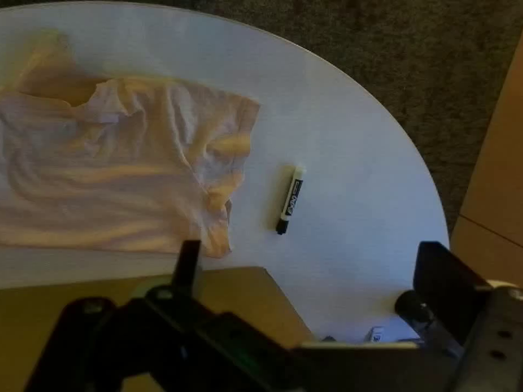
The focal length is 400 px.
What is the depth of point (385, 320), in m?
0.865
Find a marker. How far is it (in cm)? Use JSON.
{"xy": [287, 201], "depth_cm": 67.3}
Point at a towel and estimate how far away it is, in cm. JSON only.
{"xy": [81, 164], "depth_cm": 55.5}
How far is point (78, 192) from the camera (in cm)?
57.1
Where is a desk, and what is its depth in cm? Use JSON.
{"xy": [353, 131], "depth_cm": 66.0}
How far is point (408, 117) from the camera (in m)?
1.421
